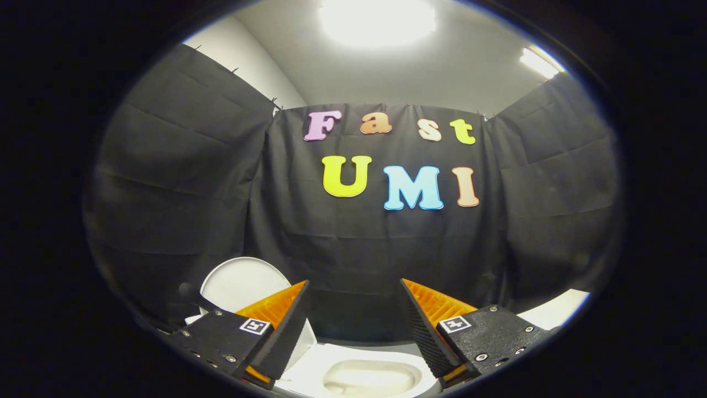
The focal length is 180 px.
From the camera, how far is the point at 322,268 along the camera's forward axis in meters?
0.940

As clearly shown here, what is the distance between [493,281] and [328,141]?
5.098ft

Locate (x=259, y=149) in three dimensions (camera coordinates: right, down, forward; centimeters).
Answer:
(-71.7, -47.2, 111.5)

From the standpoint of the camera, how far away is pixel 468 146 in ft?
3.554

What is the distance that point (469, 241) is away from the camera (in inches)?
36.34

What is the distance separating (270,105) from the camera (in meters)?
1.153

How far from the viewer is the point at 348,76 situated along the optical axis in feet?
6.281

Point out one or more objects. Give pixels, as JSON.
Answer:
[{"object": "white toilet", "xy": [367, 376]}, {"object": "toilet lid", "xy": [240, 283]}]

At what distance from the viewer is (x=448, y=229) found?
0.951 m

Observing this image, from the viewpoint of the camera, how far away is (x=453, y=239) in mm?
935

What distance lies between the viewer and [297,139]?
115.8cm

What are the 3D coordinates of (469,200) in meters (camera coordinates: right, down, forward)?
(0.688, -0.042, 0.981)

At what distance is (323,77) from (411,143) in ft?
6.743

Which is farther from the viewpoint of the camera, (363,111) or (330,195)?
(363,111)

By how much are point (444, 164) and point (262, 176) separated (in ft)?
3.954

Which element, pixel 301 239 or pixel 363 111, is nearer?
pixel 301 239

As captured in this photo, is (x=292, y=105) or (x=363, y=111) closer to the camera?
(x=363, y=111)

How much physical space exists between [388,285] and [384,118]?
1.287 meters
